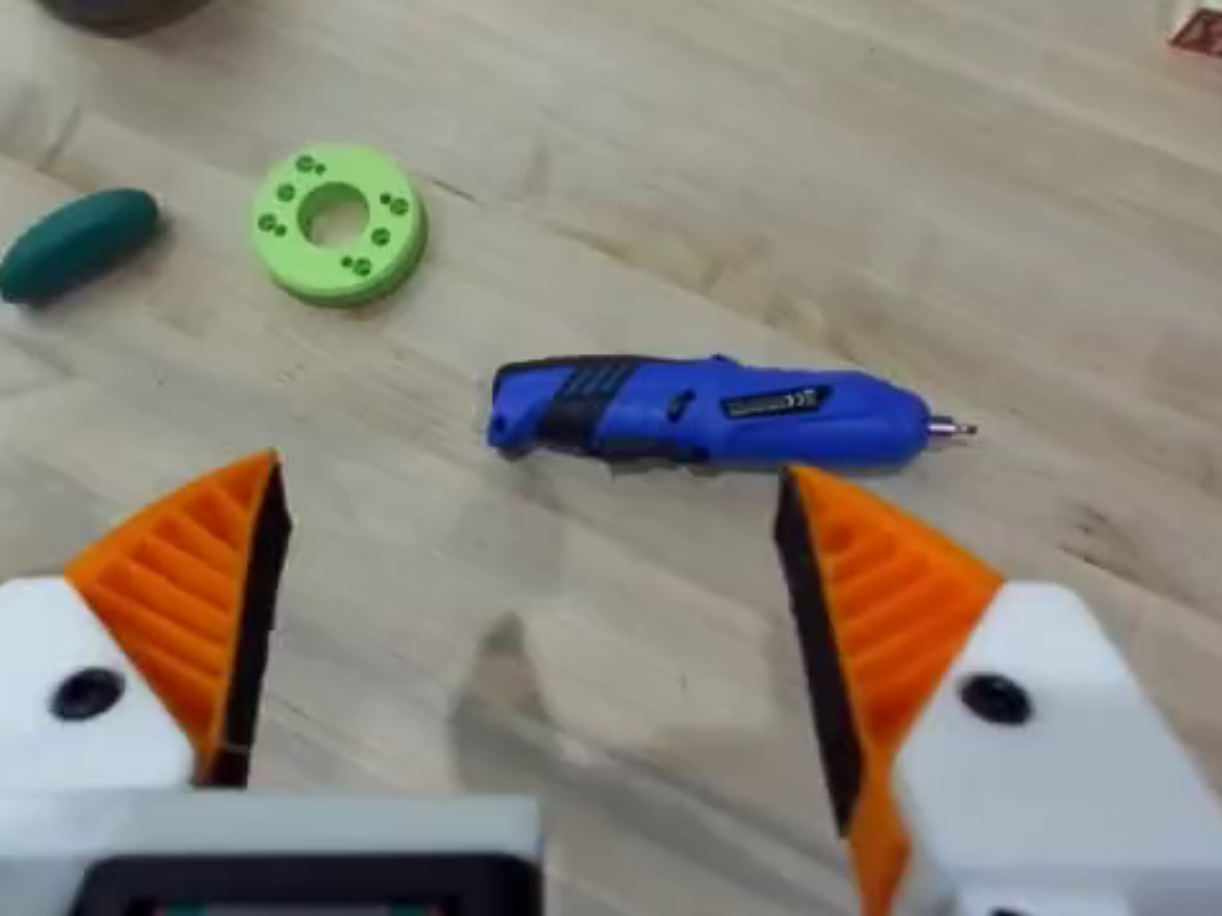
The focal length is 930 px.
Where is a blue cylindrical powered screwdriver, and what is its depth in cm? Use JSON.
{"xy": [611, 406], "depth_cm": 43.2}
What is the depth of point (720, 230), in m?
0.493
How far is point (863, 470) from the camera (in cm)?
45.4
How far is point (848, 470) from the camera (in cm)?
45.1
